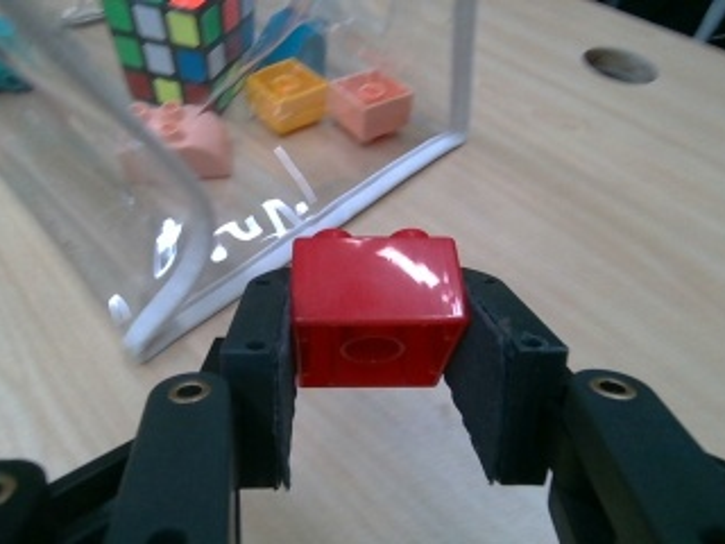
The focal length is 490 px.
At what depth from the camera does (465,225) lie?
0.769ft

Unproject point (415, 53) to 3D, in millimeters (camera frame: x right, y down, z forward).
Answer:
(35, -147, 334)

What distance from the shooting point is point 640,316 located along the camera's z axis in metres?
0.213

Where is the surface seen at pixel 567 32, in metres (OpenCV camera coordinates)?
(0.153, -0.180, 0.379)

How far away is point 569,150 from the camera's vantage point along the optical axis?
0.926ft

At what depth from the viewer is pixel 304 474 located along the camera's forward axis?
15.5 cm

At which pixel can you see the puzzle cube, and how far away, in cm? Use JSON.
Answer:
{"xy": [173, 37], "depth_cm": 23.1}

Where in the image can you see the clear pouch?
(80, 171)

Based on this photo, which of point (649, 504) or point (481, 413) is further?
point (481, 413)

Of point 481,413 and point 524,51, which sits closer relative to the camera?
point 481,413

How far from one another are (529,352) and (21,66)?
0.987 ft

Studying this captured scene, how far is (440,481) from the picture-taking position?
6.29 inches

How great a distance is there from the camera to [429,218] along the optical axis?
23.5 cm

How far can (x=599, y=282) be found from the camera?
0.222 metres

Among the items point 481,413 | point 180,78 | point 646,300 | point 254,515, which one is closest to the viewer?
point 481,413

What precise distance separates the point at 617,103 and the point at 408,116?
0.490 feet

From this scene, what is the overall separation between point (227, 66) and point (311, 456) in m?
0.203

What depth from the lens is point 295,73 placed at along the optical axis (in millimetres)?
265

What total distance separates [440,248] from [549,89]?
0.277 m
